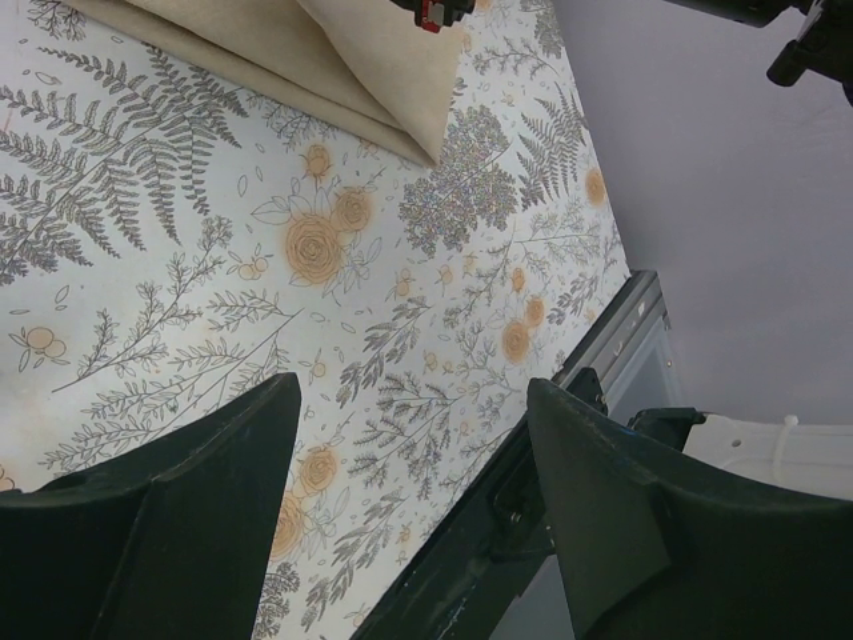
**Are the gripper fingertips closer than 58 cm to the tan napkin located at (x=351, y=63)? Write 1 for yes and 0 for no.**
1

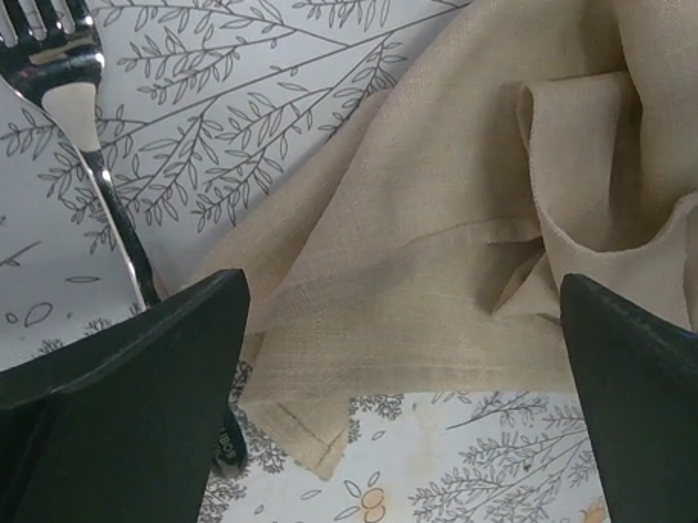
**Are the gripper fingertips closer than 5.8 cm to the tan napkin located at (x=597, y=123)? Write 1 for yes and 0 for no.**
0

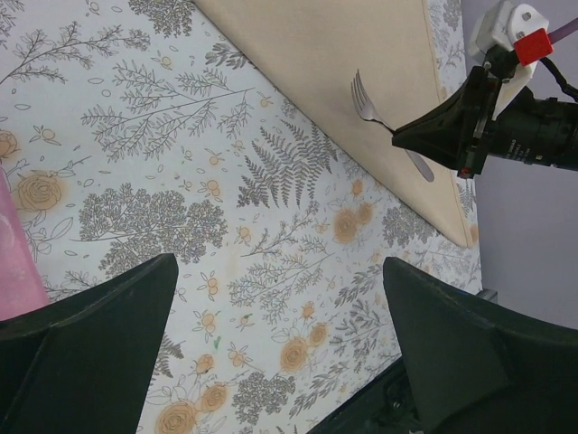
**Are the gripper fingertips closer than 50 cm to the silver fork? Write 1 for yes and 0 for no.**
1

